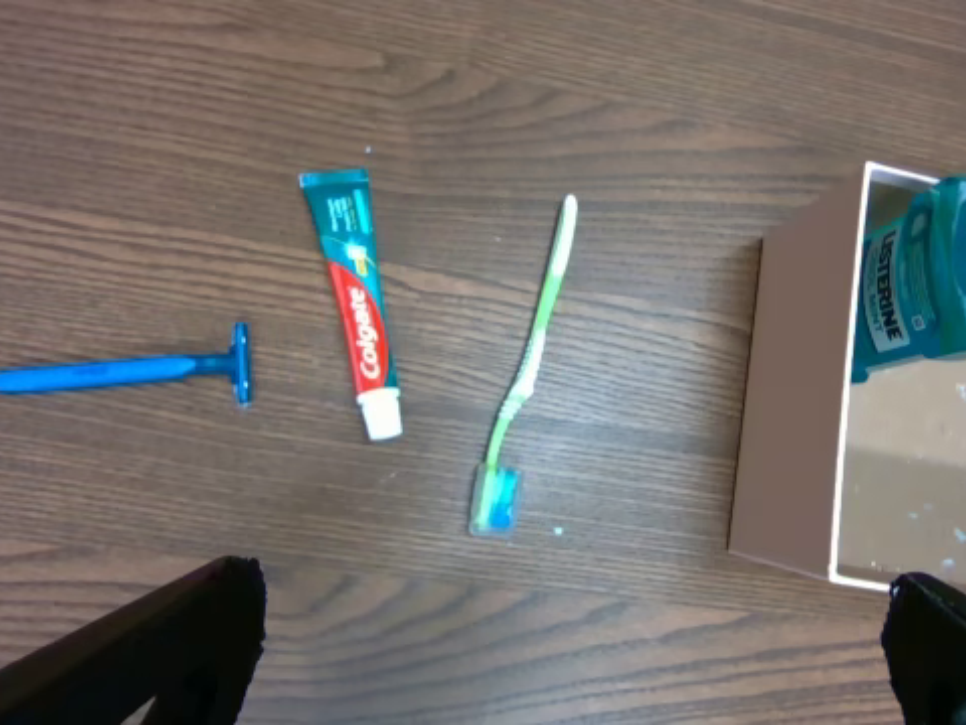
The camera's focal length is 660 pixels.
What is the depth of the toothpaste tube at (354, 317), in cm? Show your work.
Actual size ≈ 14.2 cm
Opposite edges: (332, 172), (373, 439)
Size in pixels = √((373 − 332)² + (439 − 172)²) = 270 px
Depth = focal length × actual size ÷ size in pixels = 660 × 14.2 ÷ 270 = 34.7 cm
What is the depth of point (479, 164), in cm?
36.9
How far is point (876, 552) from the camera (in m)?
0.373
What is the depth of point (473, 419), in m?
0.345
